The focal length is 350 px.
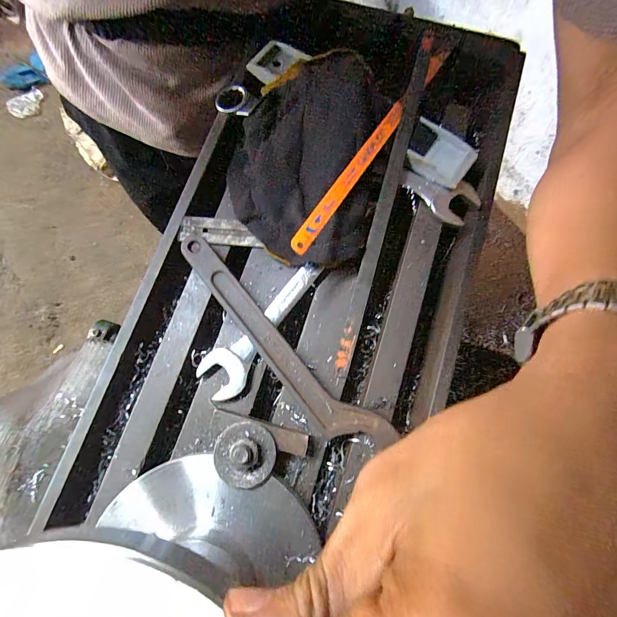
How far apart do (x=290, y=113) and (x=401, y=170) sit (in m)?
0.11

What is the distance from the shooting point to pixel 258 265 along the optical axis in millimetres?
298

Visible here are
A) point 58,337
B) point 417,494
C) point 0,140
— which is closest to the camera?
point 417,494

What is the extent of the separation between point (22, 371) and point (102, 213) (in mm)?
653

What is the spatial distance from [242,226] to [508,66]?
0.30 meters

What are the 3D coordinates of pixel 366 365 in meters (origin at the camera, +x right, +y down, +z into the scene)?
(0.050, 0.049, 0.298)

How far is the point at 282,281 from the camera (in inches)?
11.56

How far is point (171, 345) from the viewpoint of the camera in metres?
0.28

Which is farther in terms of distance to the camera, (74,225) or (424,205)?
(74,225)

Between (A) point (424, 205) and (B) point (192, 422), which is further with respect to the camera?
(A) point (424, 205)

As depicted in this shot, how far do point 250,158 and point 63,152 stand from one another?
1515mm

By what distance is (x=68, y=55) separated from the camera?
0.40 meters

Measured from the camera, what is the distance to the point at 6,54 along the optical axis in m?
1.58

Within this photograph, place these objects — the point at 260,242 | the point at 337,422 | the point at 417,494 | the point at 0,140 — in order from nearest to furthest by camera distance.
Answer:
the point at 417,494, the point at 337,422, the point at 260,242, the point at 0,140

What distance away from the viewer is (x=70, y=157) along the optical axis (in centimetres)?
139.9

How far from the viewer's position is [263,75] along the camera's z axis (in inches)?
13.38

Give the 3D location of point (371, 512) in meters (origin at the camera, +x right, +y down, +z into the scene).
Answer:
(0.016, 0.054, 0.092)

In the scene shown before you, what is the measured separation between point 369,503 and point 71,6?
0.48m

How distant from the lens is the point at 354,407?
265 mm

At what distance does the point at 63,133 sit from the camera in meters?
1.39

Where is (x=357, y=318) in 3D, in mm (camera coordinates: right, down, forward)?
(39, 8, 280)

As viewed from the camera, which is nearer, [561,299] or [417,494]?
[417,494]

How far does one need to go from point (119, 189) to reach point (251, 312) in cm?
145.4
